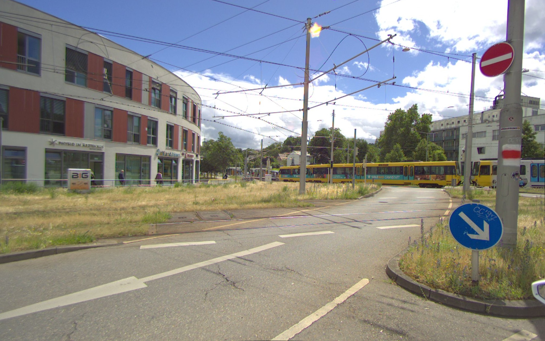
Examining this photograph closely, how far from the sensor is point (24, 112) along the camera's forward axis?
19.7m

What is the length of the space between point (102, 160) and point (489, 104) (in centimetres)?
8909

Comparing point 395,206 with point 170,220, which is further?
point 395,206

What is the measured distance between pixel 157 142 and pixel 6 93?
42.3 ft

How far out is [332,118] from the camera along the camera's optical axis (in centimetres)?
4161

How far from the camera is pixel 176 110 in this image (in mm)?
34264

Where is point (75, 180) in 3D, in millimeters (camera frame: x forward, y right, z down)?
(16546, -11765, 434)

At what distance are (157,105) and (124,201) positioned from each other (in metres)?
21.4

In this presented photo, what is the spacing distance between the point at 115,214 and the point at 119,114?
20478 millimetres

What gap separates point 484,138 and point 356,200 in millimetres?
68127

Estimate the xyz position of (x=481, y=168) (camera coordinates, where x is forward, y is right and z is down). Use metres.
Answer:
(34.04, 25.17, -0.48)

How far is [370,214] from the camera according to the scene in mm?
9807

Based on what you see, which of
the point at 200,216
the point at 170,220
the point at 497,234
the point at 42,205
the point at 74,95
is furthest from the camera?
the point at 74,95

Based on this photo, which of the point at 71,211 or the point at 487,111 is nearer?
the point at 71,211

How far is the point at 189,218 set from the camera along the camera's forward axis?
8400 mm

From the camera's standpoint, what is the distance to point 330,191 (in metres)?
16.6

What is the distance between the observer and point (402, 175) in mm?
39887

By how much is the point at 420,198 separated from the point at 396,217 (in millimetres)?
8386

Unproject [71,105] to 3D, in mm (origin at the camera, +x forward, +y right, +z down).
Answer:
(22066, -16072, -5062)

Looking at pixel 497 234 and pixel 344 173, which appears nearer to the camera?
pixel 497 234

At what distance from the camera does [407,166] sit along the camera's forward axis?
1642 inches

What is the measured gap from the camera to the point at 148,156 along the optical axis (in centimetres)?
2953

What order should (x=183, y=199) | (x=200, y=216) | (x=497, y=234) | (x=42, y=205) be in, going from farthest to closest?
(x=183, y=199), (x=42, y=205), (x=200, y=216), (x=497, y=234)
